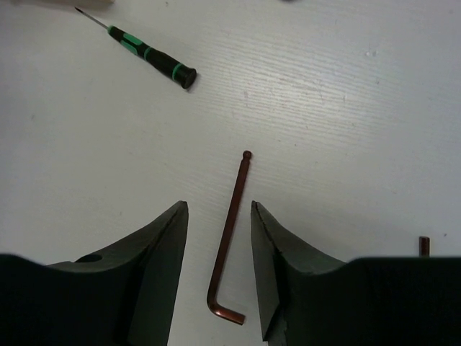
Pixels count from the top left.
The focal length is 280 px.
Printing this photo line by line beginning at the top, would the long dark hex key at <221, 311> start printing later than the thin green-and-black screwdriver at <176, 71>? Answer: Yes.
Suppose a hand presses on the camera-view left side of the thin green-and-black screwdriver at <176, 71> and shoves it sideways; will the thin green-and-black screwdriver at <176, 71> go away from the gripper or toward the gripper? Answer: Toward the gripper.
